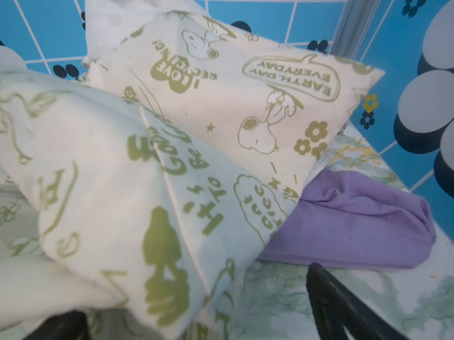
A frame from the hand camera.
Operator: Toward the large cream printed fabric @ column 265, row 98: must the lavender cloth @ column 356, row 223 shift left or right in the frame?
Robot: left
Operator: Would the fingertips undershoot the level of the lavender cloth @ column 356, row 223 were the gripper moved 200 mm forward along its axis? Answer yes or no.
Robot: no
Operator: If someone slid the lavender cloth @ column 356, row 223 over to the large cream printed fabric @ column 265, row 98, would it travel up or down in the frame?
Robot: up
